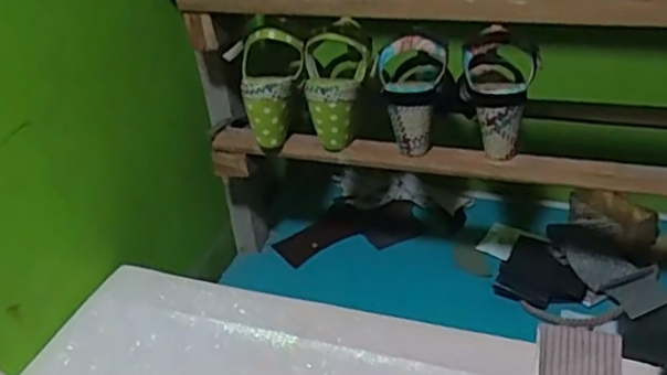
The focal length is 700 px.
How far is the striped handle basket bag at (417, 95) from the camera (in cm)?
81.0
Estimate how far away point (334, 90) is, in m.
0.800
